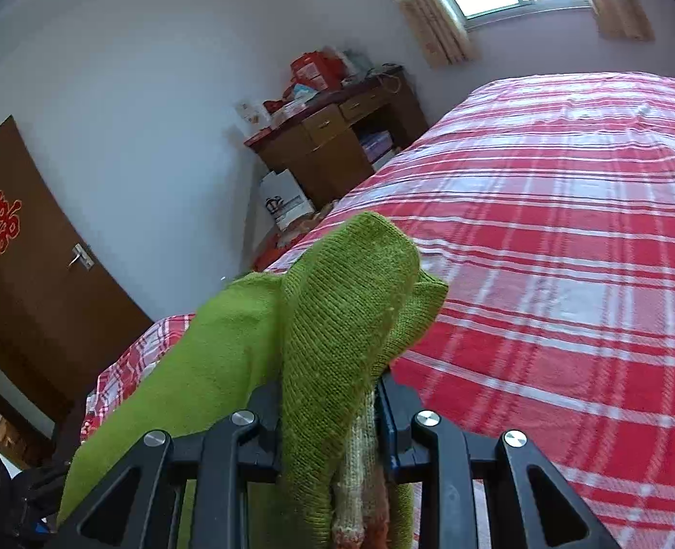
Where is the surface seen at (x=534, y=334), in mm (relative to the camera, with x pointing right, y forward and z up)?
(128, 158, -37)

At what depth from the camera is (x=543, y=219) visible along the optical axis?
21.7 cm

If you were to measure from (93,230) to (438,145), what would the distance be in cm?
164.6

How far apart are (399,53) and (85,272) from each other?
2.353 m

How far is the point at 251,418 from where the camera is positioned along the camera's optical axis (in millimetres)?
77

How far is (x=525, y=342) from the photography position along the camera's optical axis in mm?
158

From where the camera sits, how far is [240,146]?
1.660 metres

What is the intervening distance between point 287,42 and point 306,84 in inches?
18.18

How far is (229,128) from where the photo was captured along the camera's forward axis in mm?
1595

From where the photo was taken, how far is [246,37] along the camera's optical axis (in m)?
1.501

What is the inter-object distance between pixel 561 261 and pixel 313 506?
0.738 ft

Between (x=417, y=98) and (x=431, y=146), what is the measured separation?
5.619ft

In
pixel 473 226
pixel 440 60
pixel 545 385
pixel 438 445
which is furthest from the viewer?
pixel 440 60

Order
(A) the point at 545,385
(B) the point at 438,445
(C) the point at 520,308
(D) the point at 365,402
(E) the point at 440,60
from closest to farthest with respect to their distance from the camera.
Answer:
(B) the point at 438,445
(D) the point at 365,402
(A) the point at 545,385
(C) the point at 520,308
(E) the point at 440,60

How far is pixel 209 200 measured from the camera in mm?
1606

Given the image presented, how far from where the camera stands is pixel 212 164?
5.170 ft

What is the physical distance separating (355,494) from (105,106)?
196.1cm

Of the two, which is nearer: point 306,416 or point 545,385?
point 306,416

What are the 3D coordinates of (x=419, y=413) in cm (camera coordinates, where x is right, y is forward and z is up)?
(2.5, 7.9, -4.1)

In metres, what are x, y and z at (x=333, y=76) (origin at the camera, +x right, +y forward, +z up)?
(-0.016, 1.716, 1.363)

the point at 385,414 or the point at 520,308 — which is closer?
the point at 385,414

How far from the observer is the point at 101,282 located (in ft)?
3.818

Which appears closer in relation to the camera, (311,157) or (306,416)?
(306,416)
